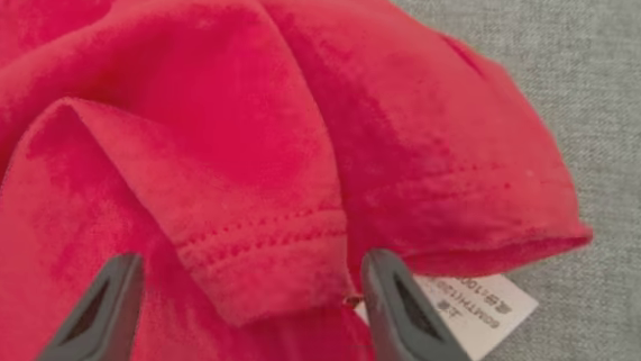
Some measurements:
distance between the spot at pixel (551, 297) and the spot at pixel (121, 297) (cm)	9.8
the spot at pixel (121, 297) camera depth (cm)	9.1
the spot at pixel (551, 297) depth (from camera) (cm)	13.1
